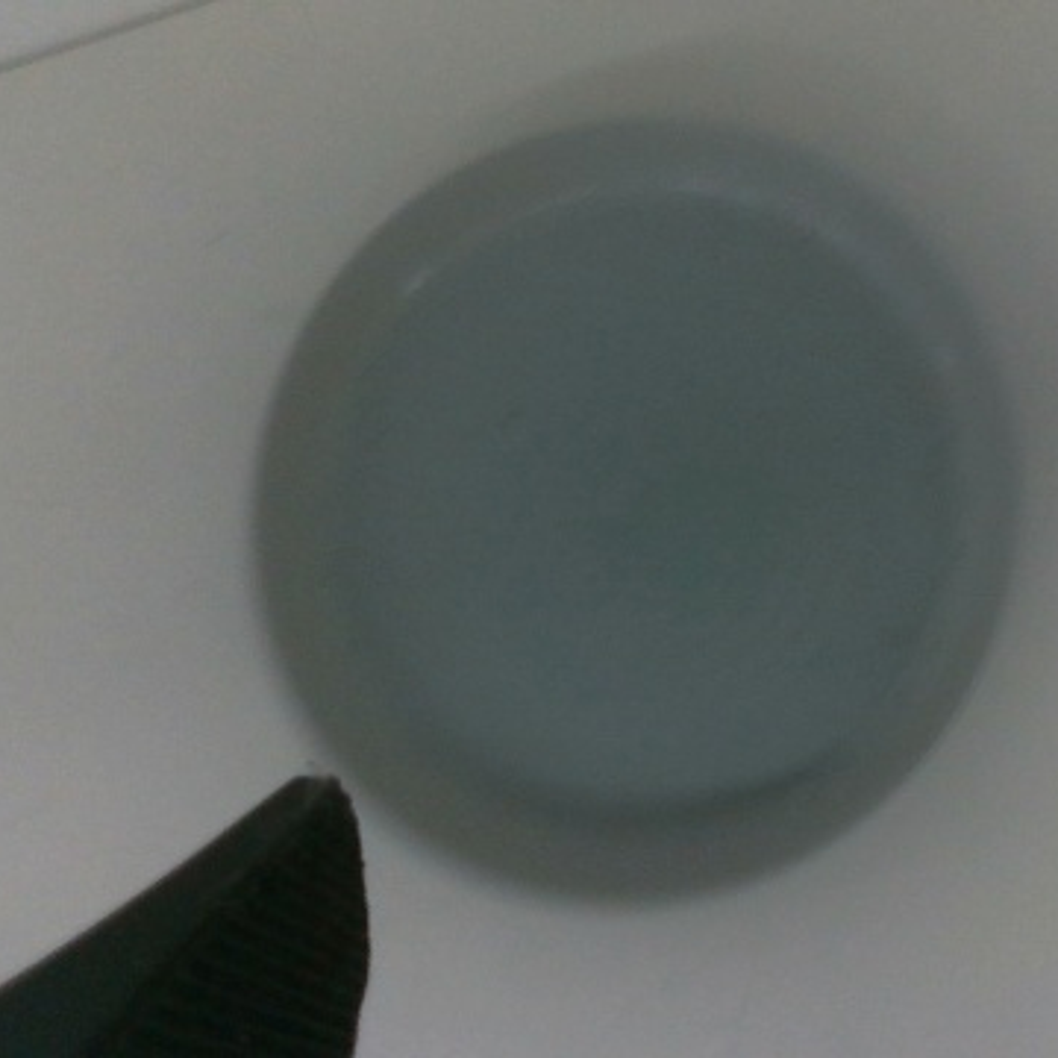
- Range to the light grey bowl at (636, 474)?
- 326 millimetres.
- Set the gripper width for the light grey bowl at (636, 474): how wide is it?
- 180 millimetres.
